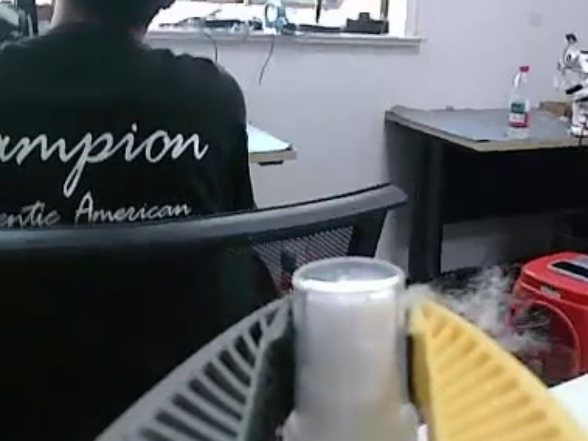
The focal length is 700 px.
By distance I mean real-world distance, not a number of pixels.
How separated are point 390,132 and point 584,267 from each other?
858 mm

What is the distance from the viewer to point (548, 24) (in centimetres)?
246.2

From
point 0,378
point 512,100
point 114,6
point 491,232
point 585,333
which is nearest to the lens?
point 0,378

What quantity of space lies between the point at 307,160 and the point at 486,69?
744 millimetres

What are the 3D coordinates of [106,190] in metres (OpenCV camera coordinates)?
(-0.216, -0.036, 0.843)

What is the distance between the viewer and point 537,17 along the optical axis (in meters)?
2.438

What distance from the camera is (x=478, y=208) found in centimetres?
237.0

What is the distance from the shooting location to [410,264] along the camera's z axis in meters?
2.397

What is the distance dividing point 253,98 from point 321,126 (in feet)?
0.808

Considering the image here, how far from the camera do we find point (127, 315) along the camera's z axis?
0.590 meters

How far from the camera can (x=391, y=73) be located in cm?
229.2

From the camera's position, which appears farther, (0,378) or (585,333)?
(585,333)

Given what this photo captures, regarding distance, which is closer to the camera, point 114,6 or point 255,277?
point 255,277

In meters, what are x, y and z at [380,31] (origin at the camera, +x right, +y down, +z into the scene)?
(0.288, -0.632, 2.296)

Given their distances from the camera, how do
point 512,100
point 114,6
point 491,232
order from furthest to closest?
point 491,232
point 512,100
point 114,6

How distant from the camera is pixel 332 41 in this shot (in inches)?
86.17

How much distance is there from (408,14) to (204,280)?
1.869 metres

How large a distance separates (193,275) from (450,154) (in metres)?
1.790

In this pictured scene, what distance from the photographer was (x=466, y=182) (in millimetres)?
2313

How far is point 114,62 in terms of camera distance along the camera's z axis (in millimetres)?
844

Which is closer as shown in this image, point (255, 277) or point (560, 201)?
point (255, 277)

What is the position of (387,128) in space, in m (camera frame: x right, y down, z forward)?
(0.313, -0.312, 2.338)

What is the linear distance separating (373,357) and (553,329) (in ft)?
5.820
